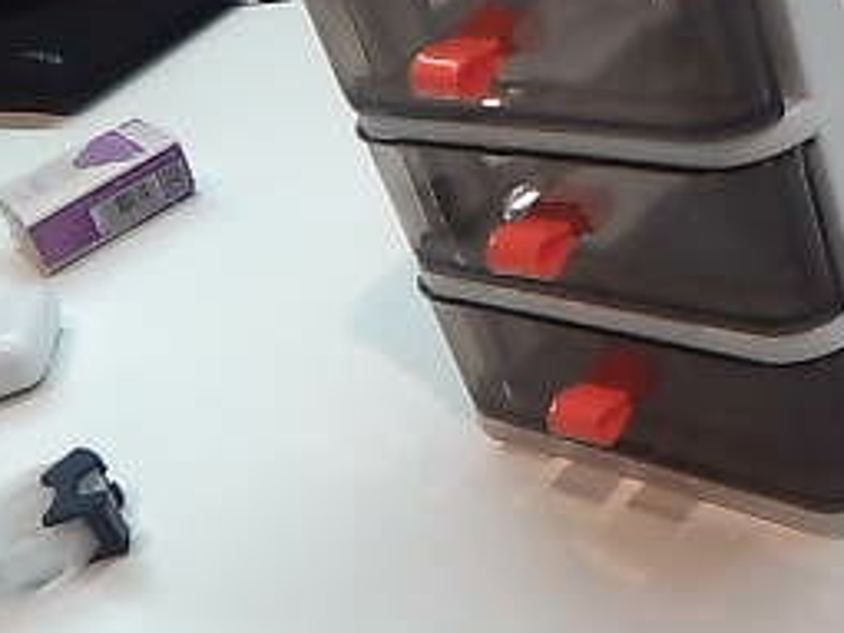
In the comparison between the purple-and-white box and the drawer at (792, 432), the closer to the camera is the drawer.
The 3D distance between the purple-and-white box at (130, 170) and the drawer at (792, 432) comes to 36.4 cm.
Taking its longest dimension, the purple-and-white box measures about 7.6 cm.
